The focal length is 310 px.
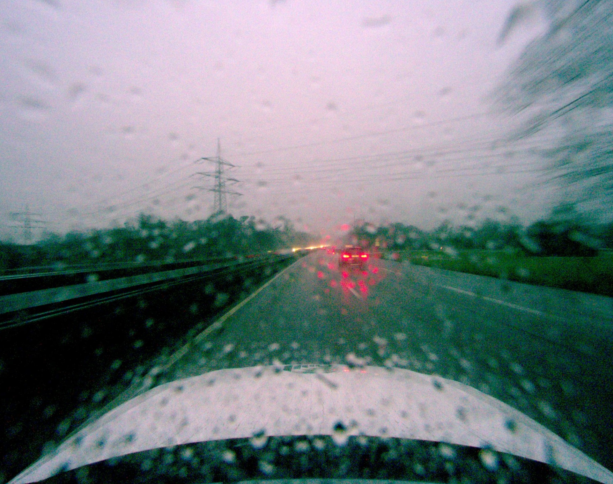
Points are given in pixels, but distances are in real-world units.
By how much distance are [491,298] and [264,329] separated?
7127mm

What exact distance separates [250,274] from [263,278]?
1.96 metres

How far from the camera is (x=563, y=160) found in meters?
14.6

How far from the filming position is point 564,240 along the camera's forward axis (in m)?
50.3

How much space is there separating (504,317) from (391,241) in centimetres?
4603

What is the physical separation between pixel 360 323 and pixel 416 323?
117 cm

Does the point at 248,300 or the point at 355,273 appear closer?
the point at 248,300

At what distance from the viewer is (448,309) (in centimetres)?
766

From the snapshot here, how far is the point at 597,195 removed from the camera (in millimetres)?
14662

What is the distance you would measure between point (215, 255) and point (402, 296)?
136 ft

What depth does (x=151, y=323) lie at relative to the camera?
20.4ft

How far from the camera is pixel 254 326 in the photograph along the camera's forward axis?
6145 millimetres

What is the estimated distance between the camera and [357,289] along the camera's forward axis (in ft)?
37.9

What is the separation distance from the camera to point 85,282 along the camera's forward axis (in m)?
4.73

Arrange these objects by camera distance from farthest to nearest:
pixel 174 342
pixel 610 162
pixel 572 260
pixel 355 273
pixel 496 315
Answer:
1. pixel 572 260
2. pixel 355 273
3. pixel 610 162
4. pixel 496 315
5. pixel 174 342

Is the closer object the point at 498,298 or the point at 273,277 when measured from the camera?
the point at 498,298

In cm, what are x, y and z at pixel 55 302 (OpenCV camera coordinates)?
(-361, 86, 438)

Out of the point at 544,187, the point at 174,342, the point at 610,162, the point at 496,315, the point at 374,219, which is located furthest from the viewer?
the point at 374,219

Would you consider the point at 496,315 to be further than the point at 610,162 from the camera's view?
No

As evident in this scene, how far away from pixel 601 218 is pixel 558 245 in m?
42.9

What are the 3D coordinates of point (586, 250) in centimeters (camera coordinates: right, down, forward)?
(4293, 134, 4797)

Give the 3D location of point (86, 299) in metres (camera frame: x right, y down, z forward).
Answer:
(-3.99, 1.03, 5.54)

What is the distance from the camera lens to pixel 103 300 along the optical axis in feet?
18.2
